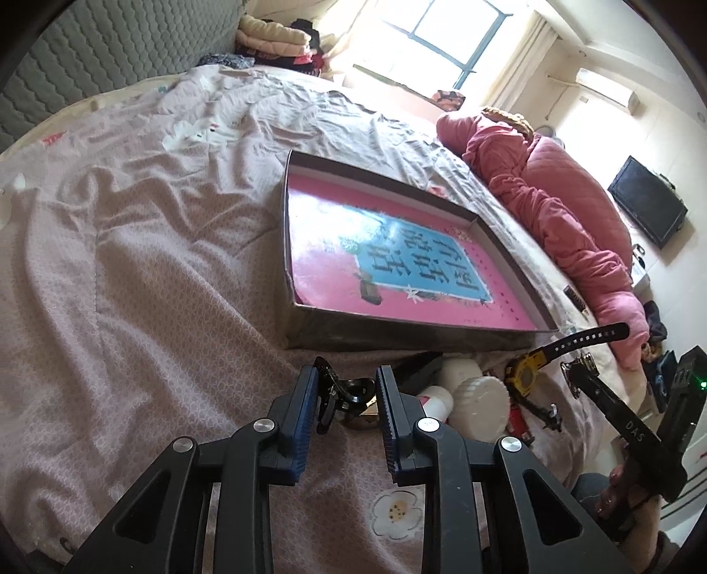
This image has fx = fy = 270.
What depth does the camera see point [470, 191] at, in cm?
About 60.7 cm from the camera.
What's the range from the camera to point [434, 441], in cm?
Point [434, 441] sits about 6.7 cm away.
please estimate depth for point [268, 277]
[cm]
Roughly 18.4 cm.
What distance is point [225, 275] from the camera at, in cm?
Depth: 16.5 cm.
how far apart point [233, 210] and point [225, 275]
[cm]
They're about 7.2 cm apart.
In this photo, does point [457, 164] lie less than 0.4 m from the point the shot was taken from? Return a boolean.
False
